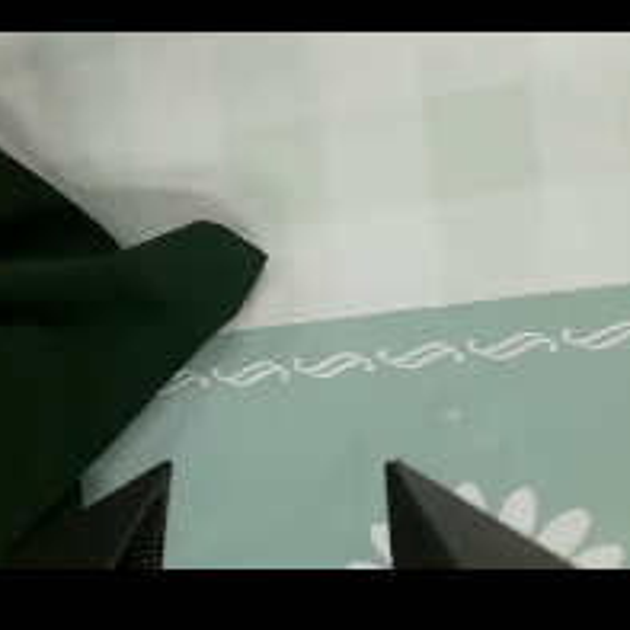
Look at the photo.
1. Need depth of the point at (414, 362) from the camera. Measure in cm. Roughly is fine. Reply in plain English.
That's 31 cm.
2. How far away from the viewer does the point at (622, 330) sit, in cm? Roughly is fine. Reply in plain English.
That's 30 cm.
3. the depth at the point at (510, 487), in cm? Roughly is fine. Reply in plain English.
It's 31 cm away.
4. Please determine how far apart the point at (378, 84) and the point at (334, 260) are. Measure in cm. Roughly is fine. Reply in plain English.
Around 7 cm.
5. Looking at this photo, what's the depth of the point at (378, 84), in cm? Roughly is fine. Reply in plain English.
Approximately 30 cm.
